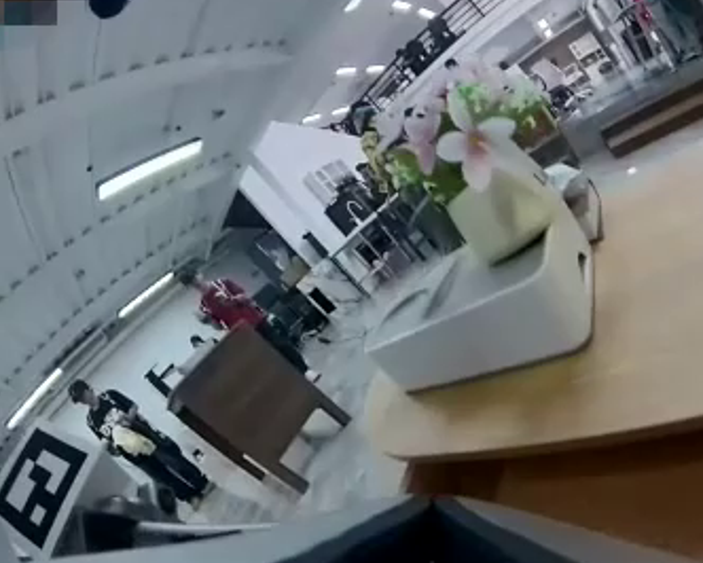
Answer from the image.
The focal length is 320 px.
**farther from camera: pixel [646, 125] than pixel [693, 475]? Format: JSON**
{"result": true}

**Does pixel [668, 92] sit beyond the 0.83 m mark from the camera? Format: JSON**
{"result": true}

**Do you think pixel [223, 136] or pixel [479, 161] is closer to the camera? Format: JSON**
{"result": "pixel [479, 161]"}

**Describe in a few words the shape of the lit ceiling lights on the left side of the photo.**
Long, narrow rectangles

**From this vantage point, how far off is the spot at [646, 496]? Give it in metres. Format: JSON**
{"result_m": 0.146}

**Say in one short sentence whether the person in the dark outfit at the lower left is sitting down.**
No, that person is standing.

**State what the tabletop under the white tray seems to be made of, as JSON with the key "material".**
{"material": "wood"}

